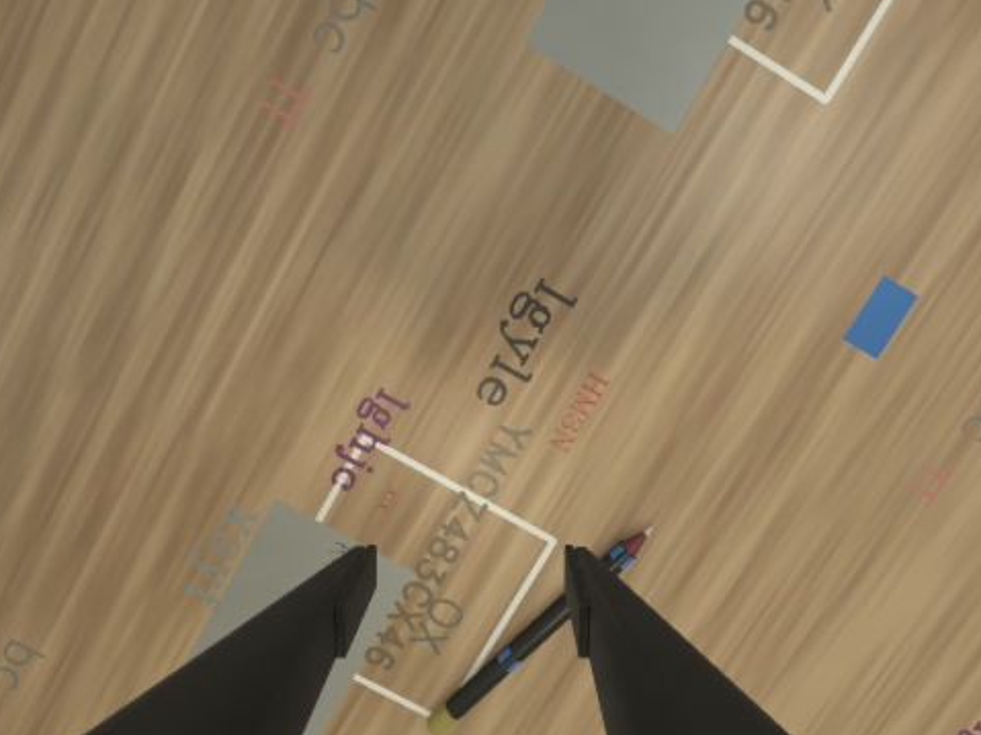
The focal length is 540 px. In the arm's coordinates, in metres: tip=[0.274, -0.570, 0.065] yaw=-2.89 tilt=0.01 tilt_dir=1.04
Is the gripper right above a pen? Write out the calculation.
Pen: at (523, 645)
Where the gripper would land: (487, 445)
Offset right in the image ≈ 0.015 m
Offset up in the image ≈ -0.076 m
Image right, in the arm's axes = (cos(yaw), sin(yaw)) = (cos(-2.89), sin(-2.89)) = (-0.969, -0.249)
Image up, in the arm's axes = (-sin(yaw), cos(yaw)) = (0.249, -0.969)
Move = offset right × image right + offset up × image up = 0.015 × (-0.969, -0.249) + (-0.076) × (0.249, -0.969) = (-0.033, 0.070) m
New position = tip + move = (0.274, -0.570) + (-0.033, 0.070) = (0.241, -0.500) m
Length of the move = √((-0.033)² + 0.070²) = 0.077 m
Lined up (within 0.02 m)? 0.077 ≥ 0.02, so no
